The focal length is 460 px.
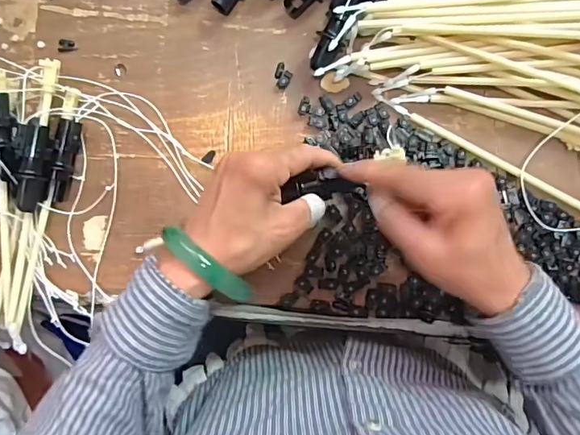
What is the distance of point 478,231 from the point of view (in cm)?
27.3

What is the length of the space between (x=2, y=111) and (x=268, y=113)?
0.203 metres

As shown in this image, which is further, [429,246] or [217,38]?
[217,38]

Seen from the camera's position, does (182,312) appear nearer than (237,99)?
Yes

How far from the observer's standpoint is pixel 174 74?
1.239 feet

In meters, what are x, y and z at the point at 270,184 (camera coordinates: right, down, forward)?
(-0.012, -0.021, 0.288)

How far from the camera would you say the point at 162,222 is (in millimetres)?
378

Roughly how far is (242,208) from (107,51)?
0.204 metres

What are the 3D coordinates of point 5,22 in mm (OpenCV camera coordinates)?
(-241, -165, 380)

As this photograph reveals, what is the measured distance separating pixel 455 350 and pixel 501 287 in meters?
0.171

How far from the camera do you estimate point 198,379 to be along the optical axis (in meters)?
0.426

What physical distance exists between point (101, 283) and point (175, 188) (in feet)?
0.319

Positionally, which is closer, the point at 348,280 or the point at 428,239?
the point at 428,239

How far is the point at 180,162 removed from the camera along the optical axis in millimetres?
378

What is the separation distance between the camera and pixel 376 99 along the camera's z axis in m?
0.370

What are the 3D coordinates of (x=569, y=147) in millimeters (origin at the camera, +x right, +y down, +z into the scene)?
(222, -56, 363)

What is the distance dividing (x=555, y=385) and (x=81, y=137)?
1.254 ft

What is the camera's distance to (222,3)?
35.8 cm

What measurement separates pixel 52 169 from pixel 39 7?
142mm

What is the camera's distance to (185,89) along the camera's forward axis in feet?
1.240

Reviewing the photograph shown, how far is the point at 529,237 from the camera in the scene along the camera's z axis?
366 mm
